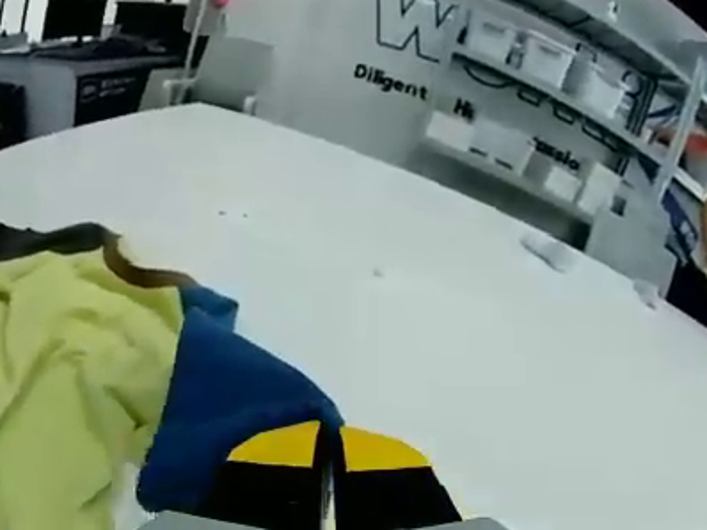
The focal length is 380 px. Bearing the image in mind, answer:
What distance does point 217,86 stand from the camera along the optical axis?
2.160m

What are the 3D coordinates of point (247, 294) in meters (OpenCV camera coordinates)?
(-0.109, 0.031, 0.379)

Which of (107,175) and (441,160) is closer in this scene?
(107,175)

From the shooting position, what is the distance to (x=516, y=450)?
1.010 ft

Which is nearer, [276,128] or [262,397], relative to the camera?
[262,397]

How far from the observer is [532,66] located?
1.649 meters

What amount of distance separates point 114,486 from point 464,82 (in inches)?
105.41

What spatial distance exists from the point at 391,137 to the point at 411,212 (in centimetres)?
196.5

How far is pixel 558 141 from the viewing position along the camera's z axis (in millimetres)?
2299

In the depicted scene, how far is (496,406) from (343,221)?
37.1 centimetres

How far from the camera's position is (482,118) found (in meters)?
2.032

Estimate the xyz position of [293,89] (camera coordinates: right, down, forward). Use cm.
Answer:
(-39.9, -123.0, 240.9)

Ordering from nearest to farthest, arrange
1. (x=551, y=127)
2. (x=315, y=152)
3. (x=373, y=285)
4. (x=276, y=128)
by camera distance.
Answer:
(x=373, y=285) → (x=315, y=152) → (x=276, y=128) → (x=551, y=127)

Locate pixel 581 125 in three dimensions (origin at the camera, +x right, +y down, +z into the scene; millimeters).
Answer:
(1680, -978, 2219)

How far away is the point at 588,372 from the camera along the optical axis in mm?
459

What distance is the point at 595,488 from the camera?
0.281m

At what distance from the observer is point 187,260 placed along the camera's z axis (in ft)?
1.278

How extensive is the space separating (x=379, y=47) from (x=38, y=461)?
2.704 m

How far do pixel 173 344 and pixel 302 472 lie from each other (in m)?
0.251

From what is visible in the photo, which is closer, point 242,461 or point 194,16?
point 242,461

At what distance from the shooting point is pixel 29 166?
0.430 m

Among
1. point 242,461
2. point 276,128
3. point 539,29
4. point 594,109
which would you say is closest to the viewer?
point 242,461

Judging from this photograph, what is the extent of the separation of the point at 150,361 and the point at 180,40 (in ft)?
8.573
